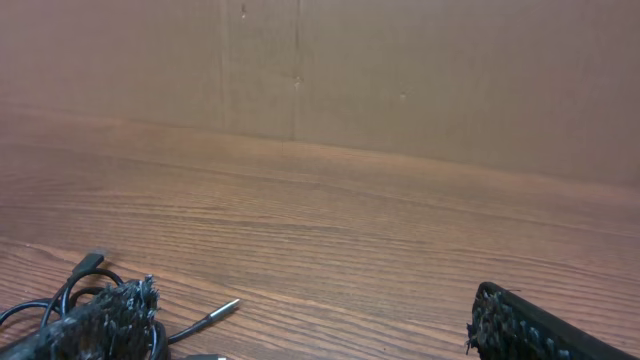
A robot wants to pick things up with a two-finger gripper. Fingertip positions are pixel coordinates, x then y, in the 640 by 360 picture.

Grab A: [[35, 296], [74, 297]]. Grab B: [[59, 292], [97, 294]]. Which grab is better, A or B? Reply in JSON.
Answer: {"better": "B", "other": "finger_hits_object"}

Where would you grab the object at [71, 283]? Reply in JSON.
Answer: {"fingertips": [[44, 336], [118, 260]]}

